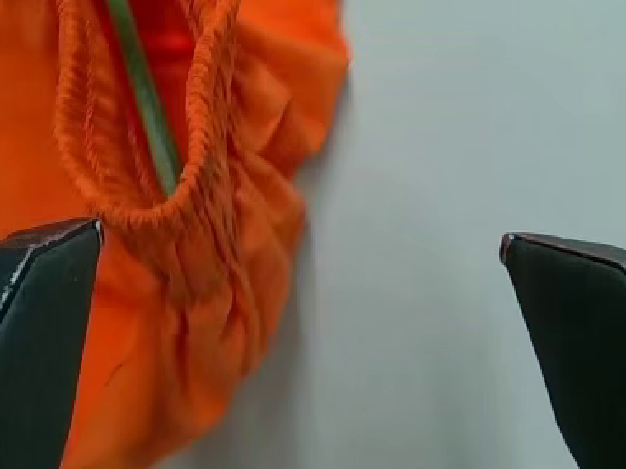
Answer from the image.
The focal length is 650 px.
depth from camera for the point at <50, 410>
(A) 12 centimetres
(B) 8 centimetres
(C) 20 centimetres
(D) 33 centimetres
B
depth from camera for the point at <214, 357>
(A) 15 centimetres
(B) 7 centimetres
A
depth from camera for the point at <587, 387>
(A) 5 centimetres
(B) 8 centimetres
B
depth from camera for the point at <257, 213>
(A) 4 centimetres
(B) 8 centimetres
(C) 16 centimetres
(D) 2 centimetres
C
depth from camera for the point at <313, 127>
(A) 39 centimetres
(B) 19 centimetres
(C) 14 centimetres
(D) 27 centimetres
B
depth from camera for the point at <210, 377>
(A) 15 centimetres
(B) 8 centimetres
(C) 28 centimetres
A
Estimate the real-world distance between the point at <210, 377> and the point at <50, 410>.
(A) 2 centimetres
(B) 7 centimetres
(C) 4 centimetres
B
